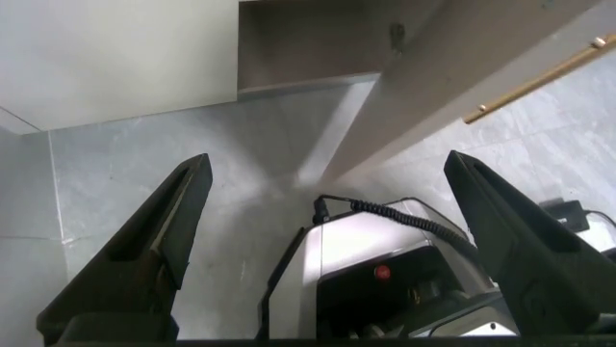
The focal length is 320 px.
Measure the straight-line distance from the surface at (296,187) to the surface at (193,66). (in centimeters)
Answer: My estimate is 40.9 cm.
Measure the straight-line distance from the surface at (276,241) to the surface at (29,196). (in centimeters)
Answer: My estimate is 52.3 cm.
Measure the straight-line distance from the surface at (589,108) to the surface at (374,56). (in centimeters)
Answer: My estimate is 91.6 cm.
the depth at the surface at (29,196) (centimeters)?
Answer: I'd say 62.3 cm.
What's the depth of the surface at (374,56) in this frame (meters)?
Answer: Depth: 0.800 m.
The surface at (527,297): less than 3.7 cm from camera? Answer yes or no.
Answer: no
